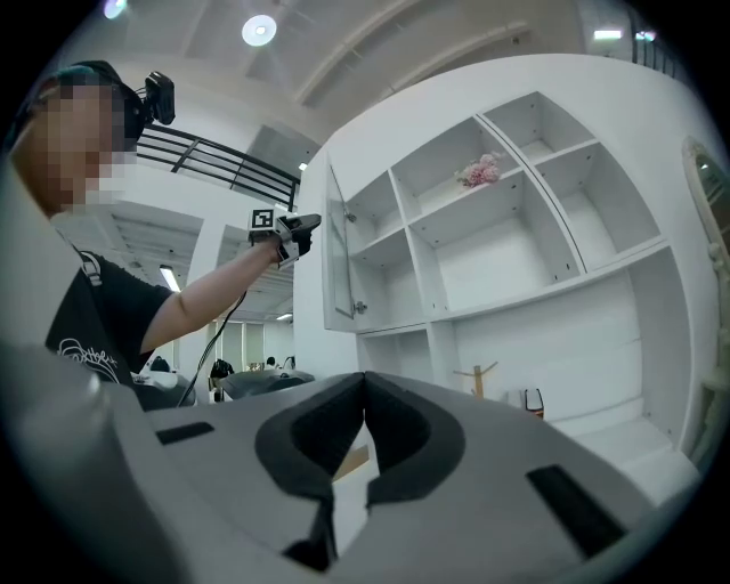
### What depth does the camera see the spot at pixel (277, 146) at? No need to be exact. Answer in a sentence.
The depth is 323 centimetres.

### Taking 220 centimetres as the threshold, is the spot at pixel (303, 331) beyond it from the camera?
no

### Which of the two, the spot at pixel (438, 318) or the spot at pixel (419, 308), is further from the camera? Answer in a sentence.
The farther one is the spot at pixel (419, 308).

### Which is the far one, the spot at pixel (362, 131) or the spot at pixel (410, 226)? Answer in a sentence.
The spot at pixel (362, 131), it's more distant.

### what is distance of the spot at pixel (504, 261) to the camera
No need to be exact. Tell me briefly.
Estimated at 51 centimetres.

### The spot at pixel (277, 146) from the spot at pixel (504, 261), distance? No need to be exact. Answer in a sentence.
That's roughly 509 centimetres.

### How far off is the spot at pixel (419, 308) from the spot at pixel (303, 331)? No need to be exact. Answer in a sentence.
It comes to 107 centimetres.

